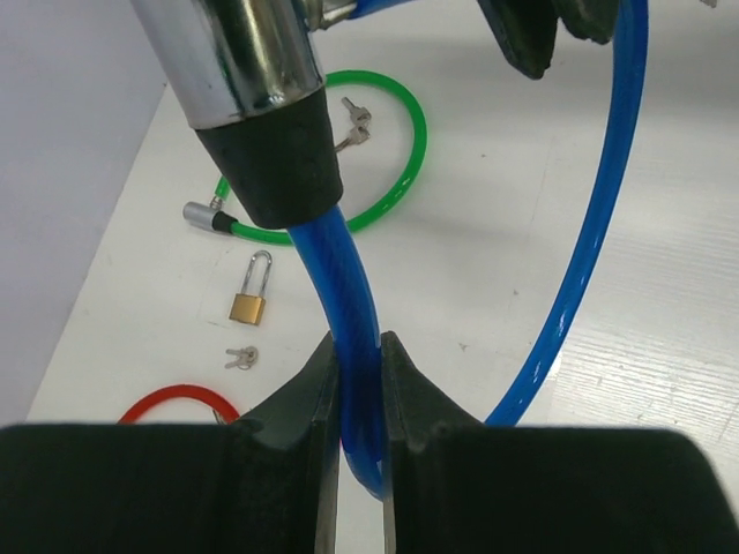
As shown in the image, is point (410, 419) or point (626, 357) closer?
point (410, 419)

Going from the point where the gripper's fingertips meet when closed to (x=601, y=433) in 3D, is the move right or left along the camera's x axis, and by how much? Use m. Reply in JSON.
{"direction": "right", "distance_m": 0.021}

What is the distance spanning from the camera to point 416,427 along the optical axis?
7.3cm

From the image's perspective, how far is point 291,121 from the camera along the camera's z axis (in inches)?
3.27

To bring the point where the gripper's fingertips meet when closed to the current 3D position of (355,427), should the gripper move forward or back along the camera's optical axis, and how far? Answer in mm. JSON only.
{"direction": "back", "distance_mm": 31}

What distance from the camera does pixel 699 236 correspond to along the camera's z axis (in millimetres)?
335

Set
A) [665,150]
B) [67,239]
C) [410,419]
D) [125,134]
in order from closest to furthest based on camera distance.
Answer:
[410,419] → [665,150] → [67,239] → [125,134]

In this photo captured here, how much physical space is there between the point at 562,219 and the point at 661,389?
0.147 metres

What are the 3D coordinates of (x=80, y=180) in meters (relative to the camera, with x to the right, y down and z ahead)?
(-0.318, -0.111, 0.483)

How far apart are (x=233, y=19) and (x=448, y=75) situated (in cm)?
40.7

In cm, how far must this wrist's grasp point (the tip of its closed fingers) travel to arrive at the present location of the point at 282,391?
5.8

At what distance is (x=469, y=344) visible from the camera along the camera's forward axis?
0.366 m

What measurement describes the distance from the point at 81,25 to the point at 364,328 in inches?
20.59

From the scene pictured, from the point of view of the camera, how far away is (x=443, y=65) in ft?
1.440

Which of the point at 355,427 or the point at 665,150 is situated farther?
the point at 665,150

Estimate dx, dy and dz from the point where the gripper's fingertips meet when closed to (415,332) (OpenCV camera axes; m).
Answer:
(0.040, 0.024, 0.232)

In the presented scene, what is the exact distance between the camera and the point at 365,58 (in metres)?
0.470

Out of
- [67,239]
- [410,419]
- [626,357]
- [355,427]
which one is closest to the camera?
[410,419]

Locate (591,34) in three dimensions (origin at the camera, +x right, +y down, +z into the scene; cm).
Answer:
(4.9, -5.6, 9.9)

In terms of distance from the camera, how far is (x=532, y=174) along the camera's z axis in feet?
1.262

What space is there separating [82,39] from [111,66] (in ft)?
0.119

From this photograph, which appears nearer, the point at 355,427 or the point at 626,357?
the point at 355,427

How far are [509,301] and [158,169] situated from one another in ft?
1.375

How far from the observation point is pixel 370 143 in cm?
44.1

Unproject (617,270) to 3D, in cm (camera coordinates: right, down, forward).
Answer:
(19.0, -1.0, 34.6)

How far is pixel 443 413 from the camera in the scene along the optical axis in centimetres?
8.1

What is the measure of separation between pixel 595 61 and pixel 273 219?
1.349 ft
